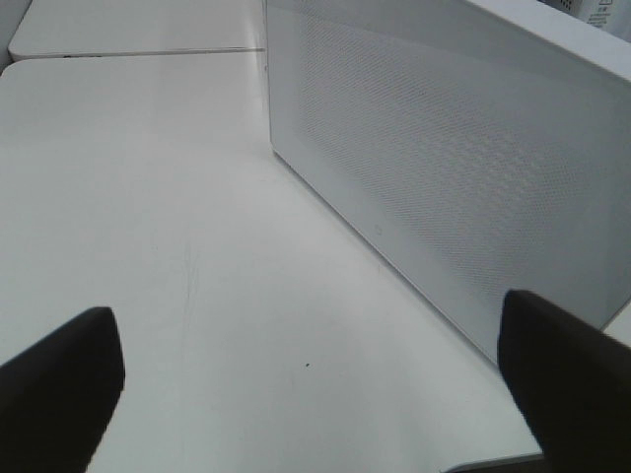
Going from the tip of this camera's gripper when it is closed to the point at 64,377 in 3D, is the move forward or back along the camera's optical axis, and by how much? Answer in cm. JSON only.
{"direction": "back", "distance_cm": 2.6}

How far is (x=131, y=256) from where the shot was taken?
0.456 m

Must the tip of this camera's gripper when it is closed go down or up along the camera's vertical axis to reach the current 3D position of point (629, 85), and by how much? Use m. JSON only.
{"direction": "up", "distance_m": 0.089}

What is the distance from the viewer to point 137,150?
0.558 m

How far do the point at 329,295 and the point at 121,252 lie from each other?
200mm

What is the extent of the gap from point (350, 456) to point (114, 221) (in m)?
0.311

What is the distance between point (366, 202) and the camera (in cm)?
44.1

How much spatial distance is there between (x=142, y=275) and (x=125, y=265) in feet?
0.068

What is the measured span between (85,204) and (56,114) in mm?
169

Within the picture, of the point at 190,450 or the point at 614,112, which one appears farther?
the point at 190,450

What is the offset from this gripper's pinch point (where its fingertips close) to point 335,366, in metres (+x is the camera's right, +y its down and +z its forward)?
(0.018, 0.089, 0.268)

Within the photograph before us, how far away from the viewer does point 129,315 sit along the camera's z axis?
41.5 centimetres

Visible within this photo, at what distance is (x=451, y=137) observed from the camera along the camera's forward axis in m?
0.318

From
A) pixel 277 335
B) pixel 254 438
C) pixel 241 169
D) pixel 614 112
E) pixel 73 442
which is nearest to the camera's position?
pixel 73 442

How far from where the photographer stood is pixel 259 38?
2.410ft

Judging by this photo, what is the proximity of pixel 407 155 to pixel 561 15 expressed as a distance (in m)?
0.137

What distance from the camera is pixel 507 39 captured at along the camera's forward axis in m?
0.255

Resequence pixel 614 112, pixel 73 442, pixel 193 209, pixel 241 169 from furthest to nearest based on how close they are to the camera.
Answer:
1. pixel 241 169
2. pixel 193 209
3. pixel 614 112
4. pixel 73 442

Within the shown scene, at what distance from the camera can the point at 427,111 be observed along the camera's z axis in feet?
1.070

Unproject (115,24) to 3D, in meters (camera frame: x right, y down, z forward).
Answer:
(-0.303, -0.292, 0.752)

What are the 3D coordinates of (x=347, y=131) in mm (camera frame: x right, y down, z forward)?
(29, -71, 413)

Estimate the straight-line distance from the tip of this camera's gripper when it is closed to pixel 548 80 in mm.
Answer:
199

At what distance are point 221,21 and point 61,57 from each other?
239mm

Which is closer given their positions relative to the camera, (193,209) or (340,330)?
(340,330)

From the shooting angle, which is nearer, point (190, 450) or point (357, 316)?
point (190, 450)

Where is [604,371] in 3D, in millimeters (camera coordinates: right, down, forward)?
(49, 26, 83)

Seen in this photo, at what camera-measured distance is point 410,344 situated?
40.3 cm
